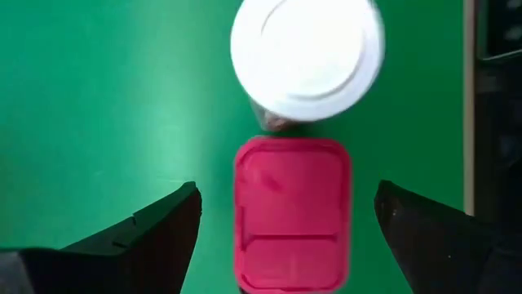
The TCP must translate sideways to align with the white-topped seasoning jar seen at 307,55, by 4 mm to the right.
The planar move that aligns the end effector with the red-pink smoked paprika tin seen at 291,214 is 1 mm to the right and 5 mm down.
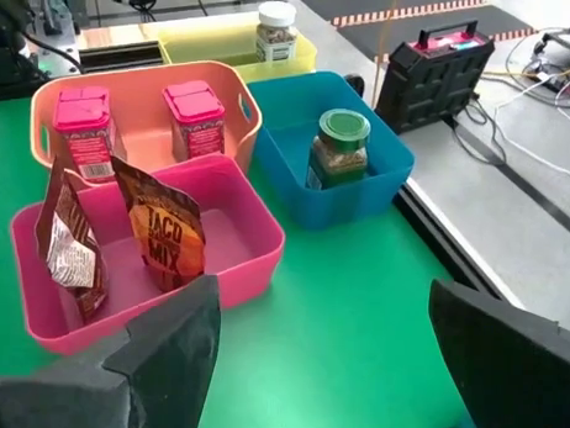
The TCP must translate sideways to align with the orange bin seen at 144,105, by 180 mm to the left.
